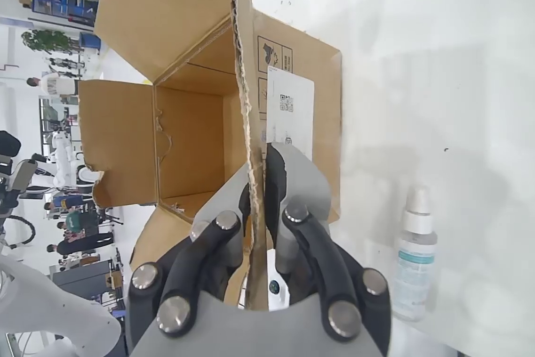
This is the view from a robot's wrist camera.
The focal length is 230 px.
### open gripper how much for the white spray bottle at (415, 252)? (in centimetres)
Approximately 3.4 cm.

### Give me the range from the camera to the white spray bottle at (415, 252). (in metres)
Approximately 0.221 m.

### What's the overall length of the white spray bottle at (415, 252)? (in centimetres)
Approximately 14.3 cm.

